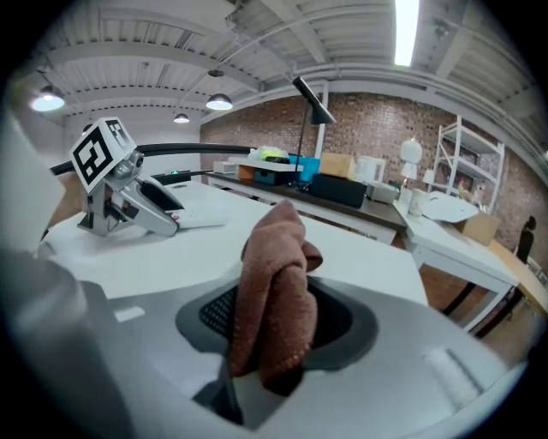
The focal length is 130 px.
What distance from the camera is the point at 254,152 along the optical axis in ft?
2.338

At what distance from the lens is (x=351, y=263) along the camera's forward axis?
149mm

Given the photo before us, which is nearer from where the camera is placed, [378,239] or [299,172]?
[378,239]

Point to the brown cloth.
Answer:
(275, 291)

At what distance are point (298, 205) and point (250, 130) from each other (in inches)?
143.38

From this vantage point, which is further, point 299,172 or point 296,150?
point 296,150

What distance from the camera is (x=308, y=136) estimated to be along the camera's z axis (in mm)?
2398

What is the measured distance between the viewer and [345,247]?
0.591 feet

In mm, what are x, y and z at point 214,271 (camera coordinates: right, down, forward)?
(-67, 63, 127)

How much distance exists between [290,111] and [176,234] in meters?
3.280

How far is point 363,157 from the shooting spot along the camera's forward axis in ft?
2.513

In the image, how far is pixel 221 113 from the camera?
12.120ft

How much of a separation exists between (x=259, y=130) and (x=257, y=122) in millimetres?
256

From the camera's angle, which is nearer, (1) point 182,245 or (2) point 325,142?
(1) point 182,245

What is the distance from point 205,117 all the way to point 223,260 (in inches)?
249.83

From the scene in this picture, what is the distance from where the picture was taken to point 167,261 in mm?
123

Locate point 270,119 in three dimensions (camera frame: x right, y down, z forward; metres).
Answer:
(-0.142, -2.333, 2.783)

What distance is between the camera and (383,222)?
0.337 m
